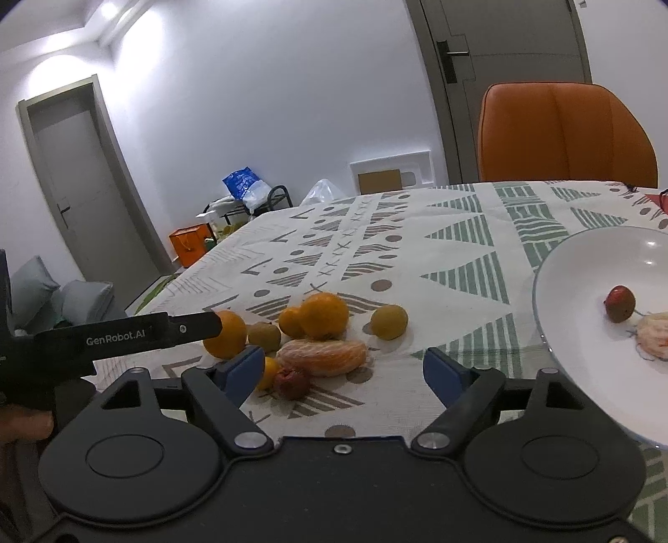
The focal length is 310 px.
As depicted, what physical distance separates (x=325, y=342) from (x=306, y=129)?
1.70m

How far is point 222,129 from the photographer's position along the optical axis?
1.80 metres

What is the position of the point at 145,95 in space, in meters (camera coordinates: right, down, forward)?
(-1.565, -1.424, 1.788)

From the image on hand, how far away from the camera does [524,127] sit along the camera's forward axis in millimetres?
530

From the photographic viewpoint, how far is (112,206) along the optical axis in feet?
6.71

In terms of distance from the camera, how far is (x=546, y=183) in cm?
37.3

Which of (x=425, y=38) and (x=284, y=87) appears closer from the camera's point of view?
(x=425, y=38)

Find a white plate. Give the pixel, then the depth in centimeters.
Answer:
[585,267], 18.3 centimeters

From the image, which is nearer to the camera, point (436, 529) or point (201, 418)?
point (436, 529)

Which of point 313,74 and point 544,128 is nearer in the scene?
point 544,128

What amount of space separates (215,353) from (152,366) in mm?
91

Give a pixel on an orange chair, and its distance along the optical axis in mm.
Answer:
(564, 134), 525 mm

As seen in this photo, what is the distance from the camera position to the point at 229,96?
5.420ft

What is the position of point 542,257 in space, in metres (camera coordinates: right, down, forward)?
(0.182, -0.016, 0.242)

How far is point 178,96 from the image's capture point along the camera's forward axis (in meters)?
1.73

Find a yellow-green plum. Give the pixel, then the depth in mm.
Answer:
(389, 320), 218 mm

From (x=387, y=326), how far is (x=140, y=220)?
2717mm

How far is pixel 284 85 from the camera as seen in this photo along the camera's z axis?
5.004 ft

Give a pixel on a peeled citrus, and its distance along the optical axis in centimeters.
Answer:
[322,356], 20.4 centimeters

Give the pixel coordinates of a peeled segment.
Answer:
(654, 336)

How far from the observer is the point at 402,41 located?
1205mm

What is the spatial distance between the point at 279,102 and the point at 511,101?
1444mm

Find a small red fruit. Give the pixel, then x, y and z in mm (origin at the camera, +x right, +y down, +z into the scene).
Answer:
[291, 382], at (-34, 70, 194)
